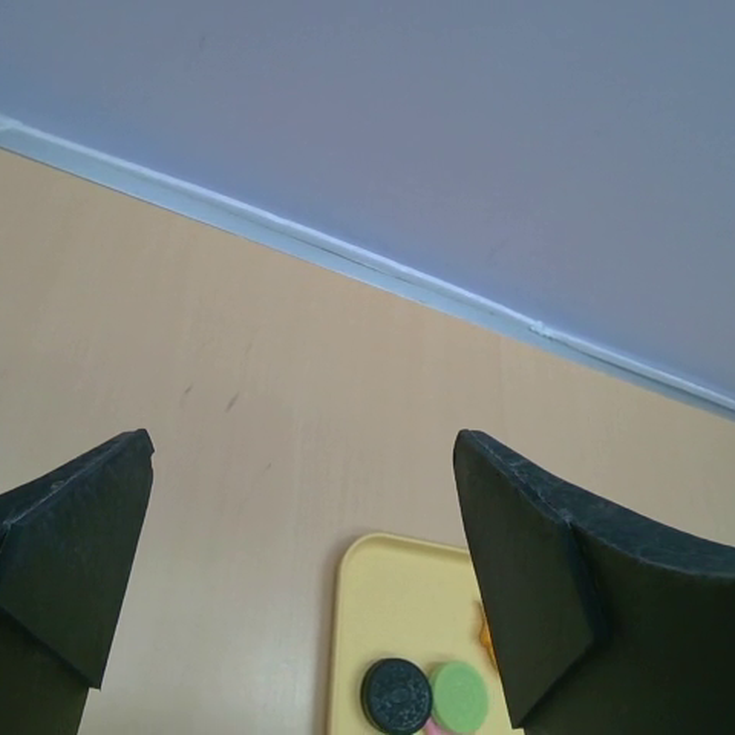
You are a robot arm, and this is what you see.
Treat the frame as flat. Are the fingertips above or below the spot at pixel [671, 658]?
The fingertips appear above the spot at pixel [671, 658] in the frame.
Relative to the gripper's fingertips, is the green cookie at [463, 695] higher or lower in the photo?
The green cookie at [463, 695] is lower in the photo.
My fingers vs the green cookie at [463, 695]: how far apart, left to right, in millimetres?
It comes to 98 millimetres right.
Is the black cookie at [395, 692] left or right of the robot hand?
Pretty sure it's right.
